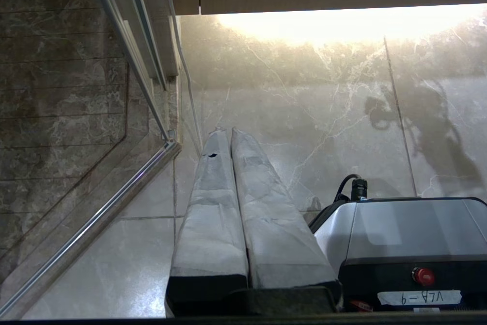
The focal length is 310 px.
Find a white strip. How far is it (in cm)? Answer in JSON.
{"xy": [419, 298], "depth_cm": 44.8}
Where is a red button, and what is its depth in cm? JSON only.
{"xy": [423, 275], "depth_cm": 44.4}
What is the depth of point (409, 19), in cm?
83.9
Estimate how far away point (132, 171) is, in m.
0.707
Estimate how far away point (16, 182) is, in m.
0.692
